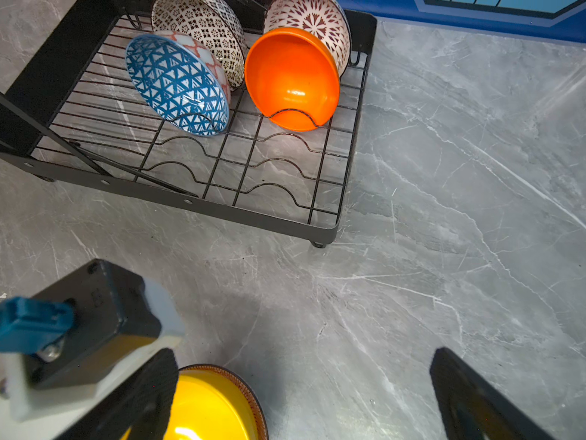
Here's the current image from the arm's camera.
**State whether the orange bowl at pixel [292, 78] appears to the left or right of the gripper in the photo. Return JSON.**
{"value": "left"}

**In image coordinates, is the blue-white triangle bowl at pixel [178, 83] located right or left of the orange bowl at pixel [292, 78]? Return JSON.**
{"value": "left"}

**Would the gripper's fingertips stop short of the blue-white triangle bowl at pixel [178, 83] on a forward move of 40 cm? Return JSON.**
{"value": false}

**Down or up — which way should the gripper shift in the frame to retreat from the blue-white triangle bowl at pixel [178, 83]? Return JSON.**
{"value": "down"}

